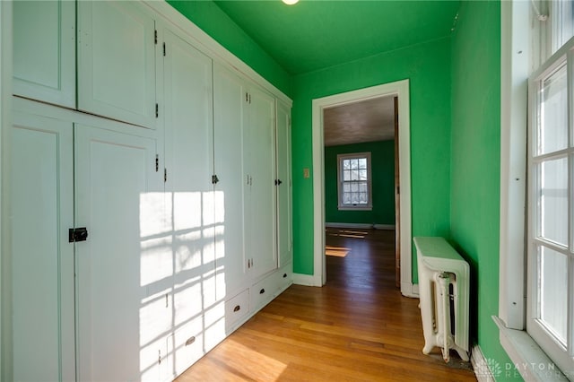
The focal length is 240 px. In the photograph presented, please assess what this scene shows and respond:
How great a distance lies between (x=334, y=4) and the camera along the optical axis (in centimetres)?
192

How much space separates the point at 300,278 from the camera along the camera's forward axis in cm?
304

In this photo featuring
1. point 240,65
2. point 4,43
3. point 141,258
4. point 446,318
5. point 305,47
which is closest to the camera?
point 4,43

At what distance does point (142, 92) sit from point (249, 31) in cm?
140

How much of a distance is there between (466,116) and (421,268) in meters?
1.22

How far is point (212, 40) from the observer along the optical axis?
1.79m

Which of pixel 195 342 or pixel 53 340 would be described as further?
pixel 195 342

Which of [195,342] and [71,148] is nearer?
[71,148]

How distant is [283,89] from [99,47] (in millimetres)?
2077

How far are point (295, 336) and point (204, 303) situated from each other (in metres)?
0.77

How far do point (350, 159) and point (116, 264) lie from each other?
290 inches

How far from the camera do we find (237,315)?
2051mm

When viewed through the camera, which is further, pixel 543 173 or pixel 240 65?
pixel 240 65

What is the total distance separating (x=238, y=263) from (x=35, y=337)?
127 cm

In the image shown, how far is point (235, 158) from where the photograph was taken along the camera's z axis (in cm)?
207

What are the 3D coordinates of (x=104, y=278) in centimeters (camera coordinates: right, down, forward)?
(-89, 43, 115)

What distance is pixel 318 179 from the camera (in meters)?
2.96

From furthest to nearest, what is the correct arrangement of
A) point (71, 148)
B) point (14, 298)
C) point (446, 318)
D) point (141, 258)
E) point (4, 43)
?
1. point (446, 318)
2. point (141, 258)
3. point (71, 148)
4. point (14, 298)
5. point (4, 43)

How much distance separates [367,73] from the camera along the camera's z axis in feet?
9.02

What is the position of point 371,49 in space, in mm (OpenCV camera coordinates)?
(928, -1546, 2590)

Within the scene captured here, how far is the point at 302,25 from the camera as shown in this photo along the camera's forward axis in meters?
2.16

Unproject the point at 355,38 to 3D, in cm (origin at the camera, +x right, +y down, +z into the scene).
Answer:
(69, -153, 237)

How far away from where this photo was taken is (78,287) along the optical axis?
3.46 ft
